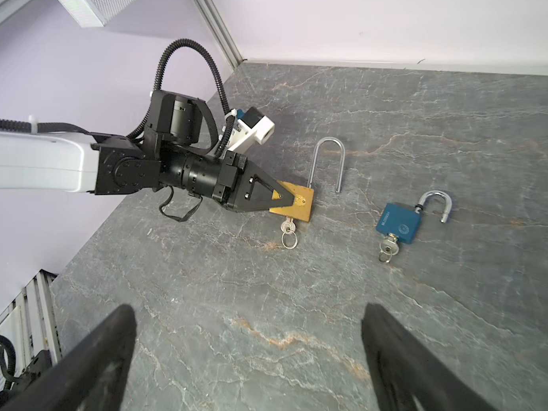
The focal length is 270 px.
Question: Which way should the end effector shift to line up with the small blue padlock at [398, 221], left or right?
Answer: right

Question: How much more forward travel do the fingers need to be level with the small blue padlock at [398, 221], in cm?
Answer: approximately 18.5 centimetres

